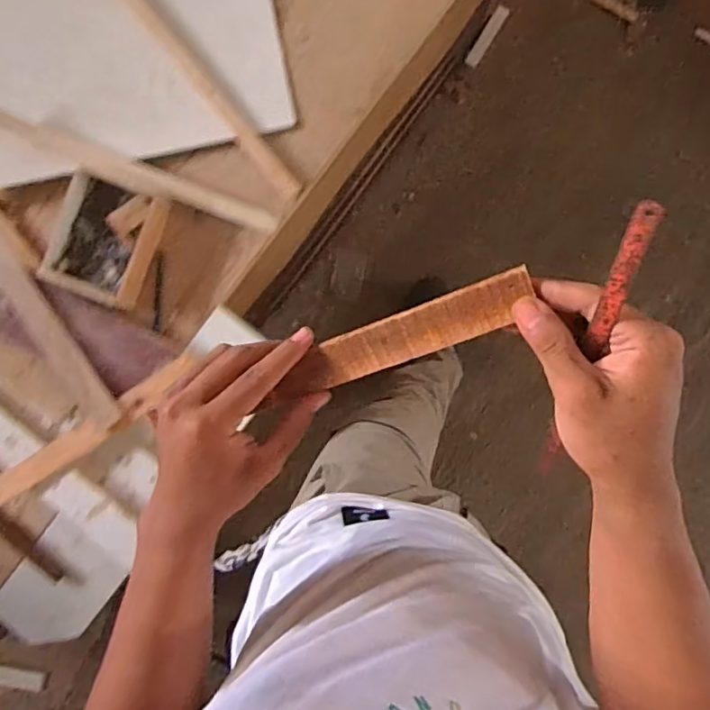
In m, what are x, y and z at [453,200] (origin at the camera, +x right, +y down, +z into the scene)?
(0.259, -0.405, 1.456)

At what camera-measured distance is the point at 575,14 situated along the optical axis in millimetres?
1374

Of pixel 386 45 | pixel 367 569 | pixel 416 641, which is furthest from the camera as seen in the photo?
pixel 386 45

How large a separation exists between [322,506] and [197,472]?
0.255m

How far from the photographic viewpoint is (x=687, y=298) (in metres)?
1.395

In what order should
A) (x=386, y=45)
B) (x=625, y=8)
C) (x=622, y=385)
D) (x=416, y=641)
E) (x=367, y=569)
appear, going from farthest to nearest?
(x=625, y=8) → (x=386, y=45) → (x=367, y=569) → (x=416, y=641) → (x=622, y=385)

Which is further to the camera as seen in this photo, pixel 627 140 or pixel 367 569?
pixel 627 140

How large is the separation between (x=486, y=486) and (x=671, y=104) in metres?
1.051

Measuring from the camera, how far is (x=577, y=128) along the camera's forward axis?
141.8 centimetres

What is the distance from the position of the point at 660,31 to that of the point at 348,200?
2.834 ft

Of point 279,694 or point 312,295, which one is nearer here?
point 279,694

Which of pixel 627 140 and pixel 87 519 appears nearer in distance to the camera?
pixel 87 519

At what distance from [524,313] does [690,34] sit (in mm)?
1427

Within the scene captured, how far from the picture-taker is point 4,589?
0.723 meters

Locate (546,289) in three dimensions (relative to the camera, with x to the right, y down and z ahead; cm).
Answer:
(11.5, -3.9, 33.3)

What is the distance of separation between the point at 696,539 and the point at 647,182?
915 mm

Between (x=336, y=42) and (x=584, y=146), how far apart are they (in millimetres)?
986

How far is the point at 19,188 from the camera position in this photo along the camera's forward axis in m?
0.689

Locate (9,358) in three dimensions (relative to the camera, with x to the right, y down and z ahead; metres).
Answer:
(-0.419, 0.004, 0.674)

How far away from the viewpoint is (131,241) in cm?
66.7

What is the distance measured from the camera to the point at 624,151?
4.619 feet

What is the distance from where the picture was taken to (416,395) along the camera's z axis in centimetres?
89.5

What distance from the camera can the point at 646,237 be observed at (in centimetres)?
26.5
